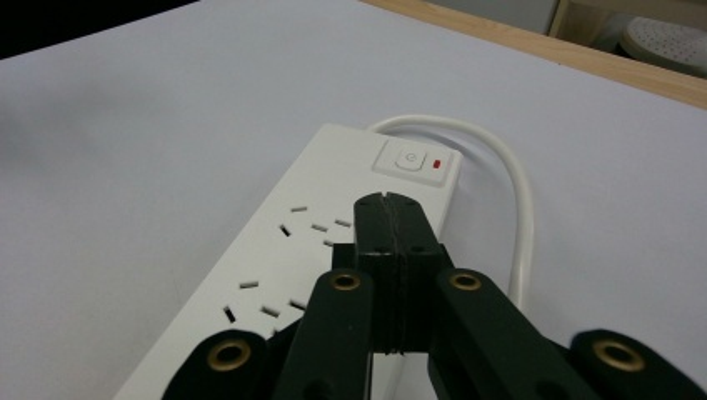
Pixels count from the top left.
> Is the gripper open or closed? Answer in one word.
Closed
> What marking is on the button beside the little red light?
It has a small round power symbol on it.
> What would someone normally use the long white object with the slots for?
Plugging in electrical devices
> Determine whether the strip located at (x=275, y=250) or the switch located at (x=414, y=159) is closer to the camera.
The strip.
